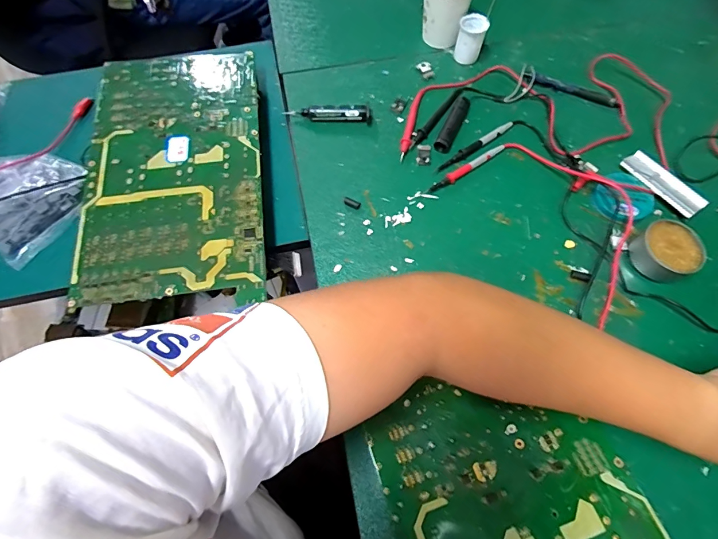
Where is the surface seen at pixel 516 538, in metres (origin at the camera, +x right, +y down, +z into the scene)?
(0.123, 0.209, 0.307)

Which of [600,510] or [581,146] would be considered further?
[581,146]

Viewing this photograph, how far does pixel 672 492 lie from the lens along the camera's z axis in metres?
0.35

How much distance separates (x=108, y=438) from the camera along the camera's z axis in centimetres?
15.2

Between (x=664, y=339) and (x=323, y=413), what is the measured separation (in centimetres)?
38.6

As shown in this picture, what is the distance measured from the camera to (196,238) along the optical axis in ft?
1.38

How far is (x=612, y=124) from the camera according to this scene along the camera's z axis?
0.52m

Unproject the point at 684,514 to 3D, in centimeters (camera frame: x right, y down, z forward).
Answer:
(28.7, 21.6, 34.7)

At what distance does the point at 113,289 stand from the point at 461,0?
549 mm

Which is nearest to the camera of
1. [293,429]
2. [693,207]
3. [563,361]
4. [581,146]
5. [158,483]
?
[158,483]

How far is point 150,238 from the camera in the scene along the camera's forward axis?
0.42 m

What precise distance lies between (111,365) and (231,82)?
0.45m

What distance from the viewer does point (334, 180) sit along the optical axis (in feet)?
1.60

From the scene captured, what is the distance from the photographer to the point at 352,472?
0.36m

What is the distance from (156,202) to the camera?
1.449 ft

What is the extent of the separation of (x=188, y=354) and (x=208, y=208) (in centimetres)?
28.6

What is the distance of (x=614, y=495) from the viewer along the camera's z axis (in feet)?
1.04

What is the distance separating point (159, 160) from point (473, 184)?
37.5 centimetres

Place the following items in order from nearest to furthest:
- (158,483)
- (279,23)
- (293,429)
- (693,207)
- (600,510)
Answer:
1. (158,483)
2. (293,429)
3. (600,510)
4. (693,207)
5. (279,23)

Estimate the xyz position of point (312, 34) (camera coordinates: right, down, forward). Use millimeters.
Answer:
(-70, -354, 595)

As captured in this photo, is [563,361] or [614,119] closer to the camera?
[563,361]

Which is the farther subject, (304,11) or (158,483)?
(304,11)

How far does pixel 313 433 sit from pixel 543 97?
52.0cm
